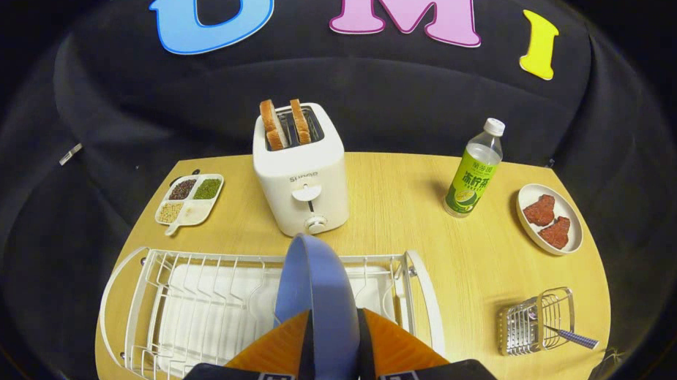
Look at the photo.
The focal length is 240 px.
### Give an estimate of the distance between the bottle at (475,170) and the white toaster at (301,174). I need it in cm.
26.9 cm

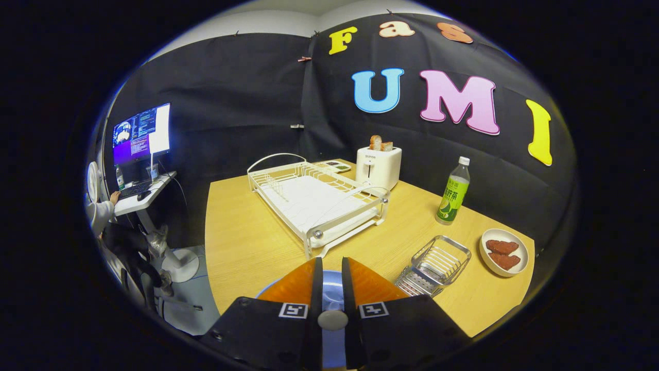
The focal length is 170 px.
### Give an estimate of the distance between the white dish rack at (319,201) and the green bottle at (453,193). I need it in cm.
39.7 cm

